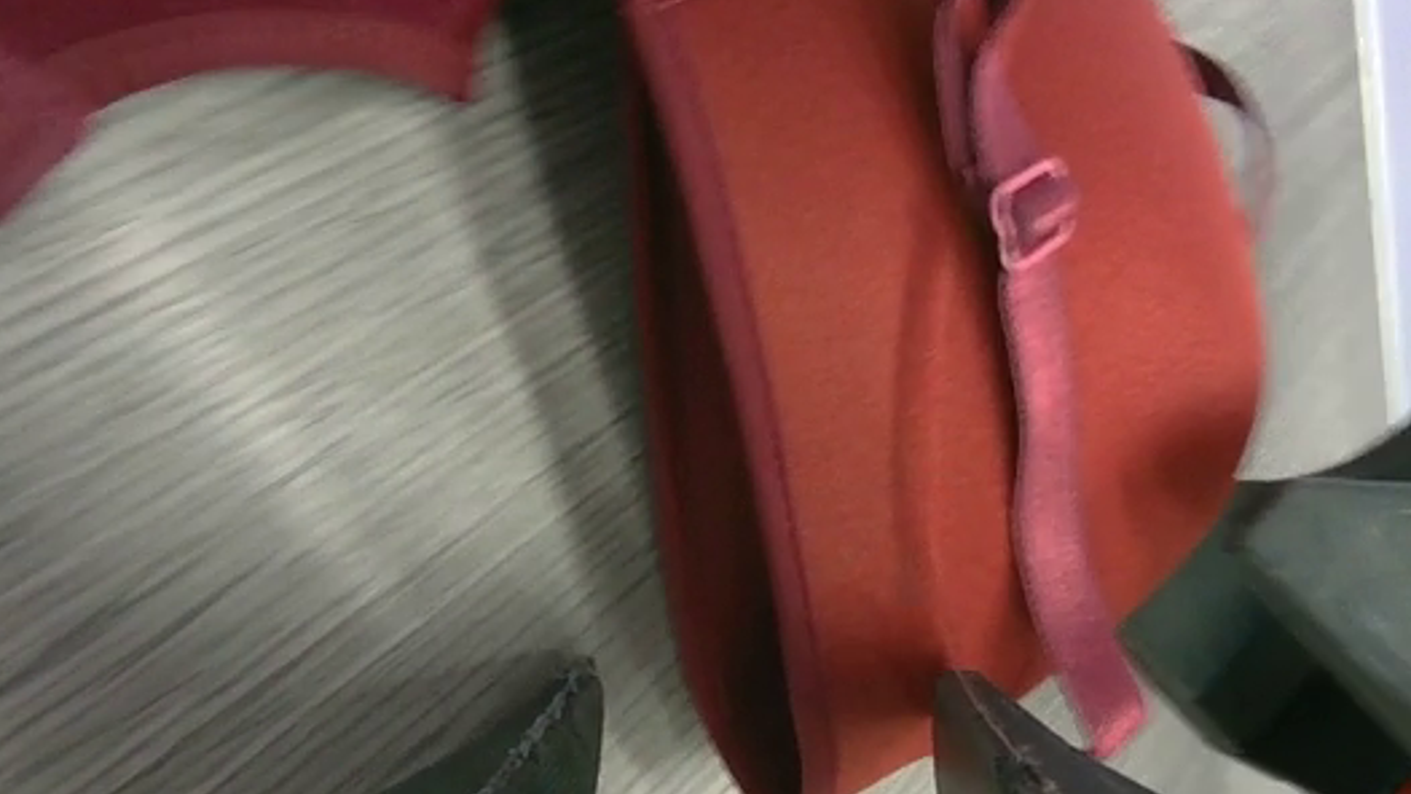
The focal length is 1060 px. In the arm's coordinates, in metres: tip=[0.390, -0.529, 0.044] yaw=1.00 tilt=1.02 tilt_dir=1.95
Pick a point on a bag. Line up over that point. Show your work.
Bag: pixel (950, 307)
Going straight down, the gripper lands at: (773, 676)
Offset right in the picture ≈ 0.009 m
Offset up in the picture ≈ 0.050 m
Picture right, in the arm's axes = (cos(yaw), sin(yaw)) = (cos(1.00), sin(1.00)) = (0.540, 0.841)
Picture up, in the arm's axes = (-sin(yaw), cos(yaw)) = (-0.841, 0.540)
Move = offset right × picture right + offset up × picture up = 0.009 × (0.540, 0.841) + 0.050 × (-0.841, 0.540) = (-0.037, 0.035) m
Goal = tip + move = (0.390, -0.529) + (-0.037, 0.035) = (0.353, -0.494) m
Length of the move = √((-0.037)² + 0.035²) = 0.051 m
Lined up to begin with (within 0.02 m)? 0.051 ≥ 0.02, so no
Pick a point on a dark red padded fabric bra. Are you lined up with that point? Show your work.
Dark red padded fabric bra: pixel (76, 4)
Going straight down, the gripper lands at: (773, 676)
Offset right in the picture ≈ -0.077 m
Offset up in the picture ≈ 0.074 m
Picture right, in the arm's axes = (cos(yaw), sin(yaw)) = (cos(1.00), sin(1.00)) = (0.540, 0.841)
Picture up, in the arm's axes = (-sin(yaw), cos(yaw)) = (-0.841, 0.540)
Move = offset right × picture right + offset up × picture up = -0.077 × (0.540, 0.841) + 0.074 × (-0.841, 0.540) = (-0.104, -0.025) m
Goal = tip + move = (0.390, -0.529) + (-0.104, -0.025) = (0.286, -0.554) m
Length of the move = √((-0.104)² + (-0.025)²) = 0.107 m
Lined up (within 0.02 m)? 0.107 ≥ 0.02, so no
